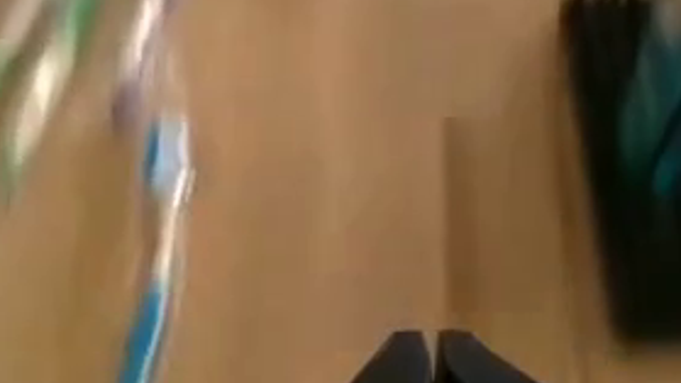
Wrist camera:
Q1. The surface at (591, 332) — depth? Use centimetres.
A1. About 26.7 cm

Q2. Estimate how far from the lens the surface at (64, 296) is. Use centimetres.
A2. About 28.6 cm

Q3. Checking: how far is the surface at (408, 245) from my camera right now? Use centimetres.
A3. About 28.9 cm

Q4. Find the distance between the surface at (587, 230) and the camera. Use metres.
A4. About 0.287 m

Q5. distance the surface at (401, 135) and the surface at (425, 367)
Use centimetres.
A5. About 22.6 cm

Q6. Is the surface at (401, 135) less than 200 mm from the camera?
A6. No

